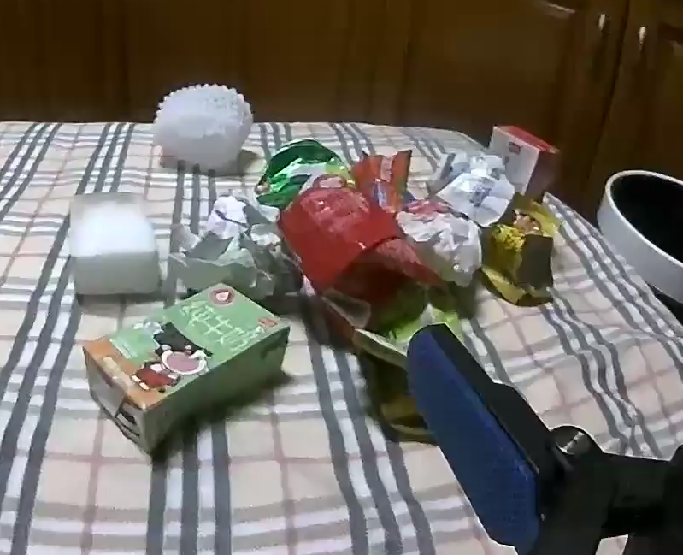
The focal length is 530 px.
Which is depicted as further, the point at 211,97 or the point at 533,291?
the point at 211,97

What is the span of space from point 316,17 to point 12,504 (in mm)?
1040

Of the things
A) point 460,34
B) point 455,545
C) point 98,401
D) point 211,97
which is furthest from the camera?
point 460,34

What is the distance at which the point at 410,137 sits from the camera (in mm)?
534

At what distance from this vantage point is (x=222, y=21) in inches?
45.10

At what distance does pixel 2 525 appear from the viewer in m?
0.16

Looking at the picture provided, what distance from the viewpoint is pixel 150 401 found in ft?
0.63

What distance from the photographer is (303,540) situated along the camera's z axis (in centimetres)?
19.0

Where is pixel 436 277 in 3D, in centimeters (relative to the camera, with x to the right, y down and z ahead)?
(5.2, 0.1, 28.3)

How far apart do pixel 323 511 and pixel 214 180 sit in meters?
0.29

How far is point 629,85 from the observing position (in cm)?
71.0

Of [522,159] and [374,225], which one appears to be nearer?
[374,225]

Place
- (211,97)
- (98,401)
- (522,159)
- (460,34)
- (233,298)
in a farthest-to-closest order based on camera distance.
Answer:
(460,34), (211,97), (522,159), (233,298), (98,401)

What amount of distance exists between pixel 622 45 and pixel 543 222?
555 mm

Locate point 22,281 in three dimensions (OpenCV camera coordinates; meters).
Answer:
(-0.188, 0.008, 0.274)

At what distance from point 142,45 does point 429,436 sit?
148.9 cm

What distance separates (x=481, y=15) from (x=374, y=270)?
0.72m

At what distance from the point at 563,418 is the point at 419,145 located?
1.095 ft

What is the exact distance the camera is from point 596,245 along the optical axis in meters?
0.40

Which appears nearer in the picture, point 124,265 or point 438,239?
point 124,265

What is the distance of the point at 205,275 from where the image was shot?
10.56 inches

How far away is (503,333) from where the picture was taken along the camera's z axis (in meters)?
0.31

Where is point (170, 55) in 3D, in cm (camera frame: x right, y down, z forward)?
(-45.8, -61.4, 130.7)
